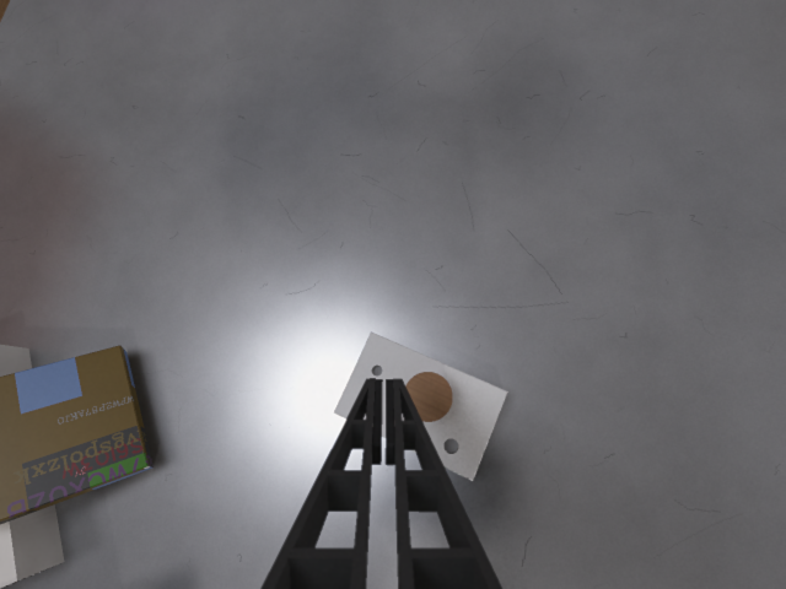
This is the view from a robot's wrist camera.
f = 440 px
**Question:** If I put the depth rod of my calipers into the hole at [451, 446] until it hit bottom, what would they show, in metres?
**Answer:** 0.007m

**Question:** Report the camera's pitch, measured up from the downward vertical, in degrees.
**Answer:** 16°

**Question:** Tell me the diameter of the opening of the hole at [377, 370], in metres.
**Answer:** 0.005m

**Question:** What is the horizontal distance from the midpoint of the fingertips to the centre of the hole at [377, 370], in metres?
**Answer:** 0.015m

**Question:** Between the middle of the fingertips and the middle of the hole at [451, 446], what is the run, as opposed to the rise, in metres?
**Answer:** 0.031m

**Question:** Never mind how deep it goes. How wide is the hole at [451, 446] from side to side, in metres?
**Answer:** 0.006m

